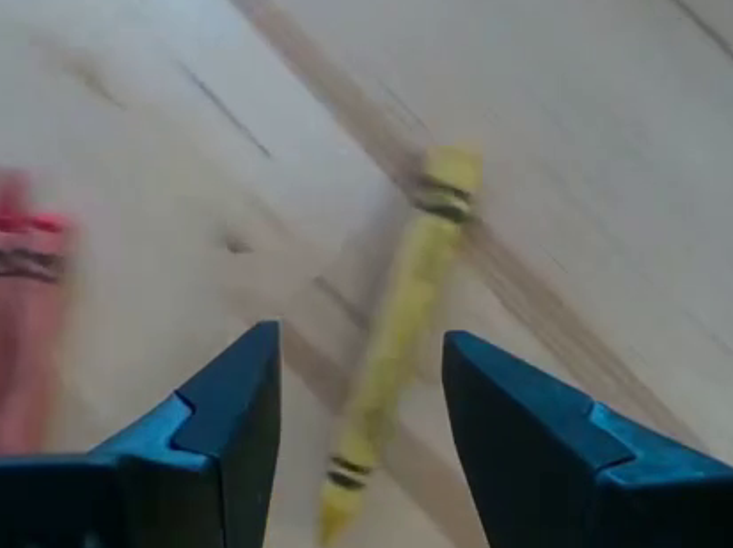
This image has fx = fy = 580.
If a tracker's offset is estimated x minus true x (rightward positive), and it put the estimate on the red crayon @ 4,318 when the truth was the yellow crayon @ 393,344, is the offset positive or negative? Negative
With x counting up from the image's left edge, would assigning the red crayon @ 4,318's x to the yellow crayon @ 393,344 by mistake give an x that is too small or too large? Too small
